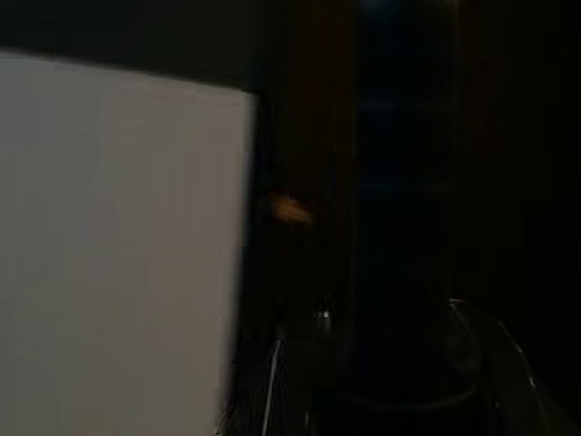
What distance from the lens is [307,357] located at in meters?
0.08

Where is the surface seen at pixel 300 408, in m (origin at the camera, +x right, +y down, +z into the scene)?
(0.001, 0.024, 0.074)

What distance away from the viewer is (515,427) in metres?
0.07

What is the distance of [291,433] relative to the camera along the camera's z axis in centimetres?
7.0

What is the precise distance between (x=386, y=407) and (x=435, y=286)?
16 mm

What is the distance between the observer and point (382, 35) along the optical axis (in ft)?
0.22

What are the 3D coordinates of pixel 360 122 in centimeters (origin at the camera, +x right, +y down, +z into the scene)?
(0.8, -1.1, 6.9)

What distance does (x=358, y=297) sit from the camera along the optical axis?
73 mm

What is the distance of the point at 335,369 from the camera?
7.7 cm

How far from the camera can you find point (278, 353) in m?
0.08

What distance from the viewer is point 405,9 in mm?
67

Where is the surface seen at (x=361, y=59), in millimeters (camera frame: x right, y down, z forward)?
(8, -18, 68)

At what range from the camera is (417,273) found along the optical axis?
6.9 cm
